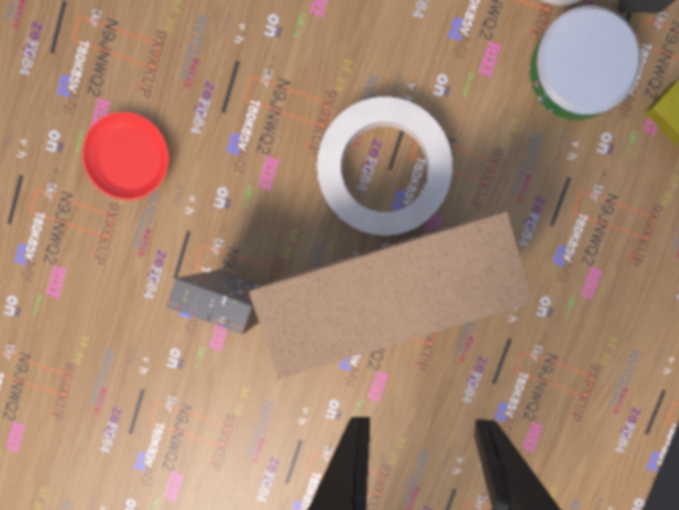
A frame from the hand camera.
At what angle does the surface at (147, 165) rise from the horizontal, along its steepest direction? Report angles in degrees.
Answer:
0 degrees.
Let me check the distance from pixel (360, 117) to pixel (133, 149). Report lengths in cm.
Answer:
20.3 cm.
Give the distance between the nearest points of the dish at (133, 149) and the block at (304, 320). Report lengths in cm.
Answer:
13.2 cm.
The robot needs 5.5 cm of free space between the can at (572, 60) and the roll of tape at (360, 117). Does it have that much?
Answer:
Yes.
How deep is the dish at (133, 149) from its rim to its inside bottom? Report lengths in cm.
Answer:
0.8 cm.
